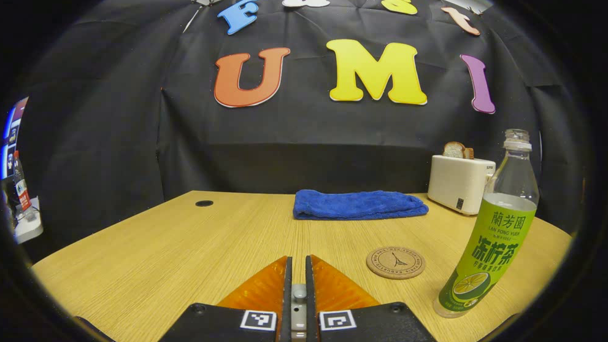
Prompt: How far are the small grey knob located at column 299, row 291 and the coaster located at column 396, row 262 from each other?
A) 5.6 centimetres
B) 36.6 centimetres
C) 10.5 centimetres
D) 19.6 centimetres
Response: D

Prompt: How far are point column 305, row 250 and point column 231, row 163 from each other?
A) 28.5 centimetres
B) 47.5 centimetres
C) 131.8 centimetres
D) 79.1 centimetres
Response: B

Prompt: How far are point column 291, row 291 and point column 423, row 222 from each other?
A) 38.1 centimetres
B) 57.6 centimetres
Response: A

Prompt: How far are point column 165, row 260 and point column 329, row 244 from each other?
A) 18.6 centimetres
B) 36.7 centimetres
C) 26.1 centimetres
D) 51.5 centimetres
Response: C

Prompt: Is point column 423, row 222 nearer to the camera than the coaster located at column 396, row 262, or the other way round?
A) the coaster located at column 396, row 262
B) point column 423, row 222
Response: A

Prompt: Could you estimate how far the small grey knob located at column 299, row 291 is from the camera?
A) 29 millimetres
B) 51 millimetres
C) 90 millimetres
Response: C

